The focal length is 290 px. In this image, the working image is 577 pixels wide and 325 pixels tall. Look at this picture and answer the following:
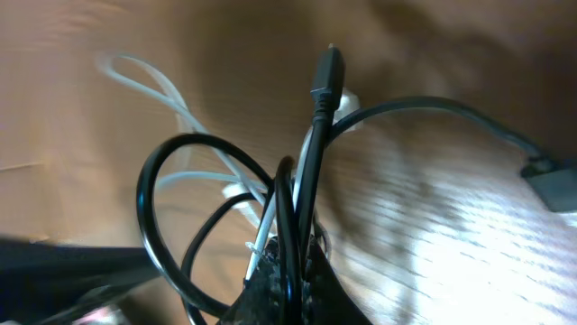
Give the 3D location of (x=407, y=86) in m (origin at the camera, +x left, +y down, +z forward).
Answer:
(-0.050, -0.031, 0.121)

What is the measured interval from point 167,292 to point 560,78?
387 millimetres

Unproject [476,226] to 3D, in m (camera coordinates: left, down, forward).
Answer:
(-0.075, 0.025, 0.114)

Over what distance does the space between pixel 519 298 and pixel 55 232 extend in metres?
0.952

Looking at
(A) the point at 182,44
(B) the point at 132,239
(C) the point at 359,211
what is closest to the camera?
(C) the point at 359,211

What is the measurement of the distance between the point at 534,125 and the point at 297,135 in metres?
0.102

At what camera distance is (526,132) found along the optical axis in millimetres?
98

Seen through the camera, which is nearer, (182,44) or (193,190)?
(182,44)

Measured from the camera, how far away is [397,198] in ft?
0.438

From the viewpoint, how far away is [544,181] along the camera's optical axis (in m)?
0.097

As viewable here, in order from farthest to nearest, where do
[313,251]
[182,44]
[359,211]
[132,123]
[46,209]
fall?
1. [46,209]
2. [132,123]
3. [182,44]
4. [359,211]
5. [313,251]

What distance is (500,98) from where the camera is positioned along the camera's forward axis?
0.101 meters

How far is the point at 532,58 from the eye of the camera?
0.094 m

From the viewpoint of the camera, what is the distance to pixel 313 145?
0.310 feet

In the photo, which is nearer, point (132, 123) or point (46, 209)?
point (132, 123)

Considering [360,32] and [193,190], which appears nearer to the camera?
[360,32]

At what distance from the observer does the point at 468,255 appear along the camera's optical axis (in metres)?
0.118

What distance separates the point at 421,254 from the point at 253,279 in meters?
0.092

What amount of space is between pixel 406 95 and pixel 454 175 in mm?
38

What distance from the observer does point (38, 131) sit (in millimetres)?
681

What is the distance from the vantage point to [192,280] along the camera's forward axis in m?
0.293

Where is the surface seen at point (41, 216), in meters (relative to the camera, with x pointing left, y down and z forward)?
(0.614, 0.138, 0.726)
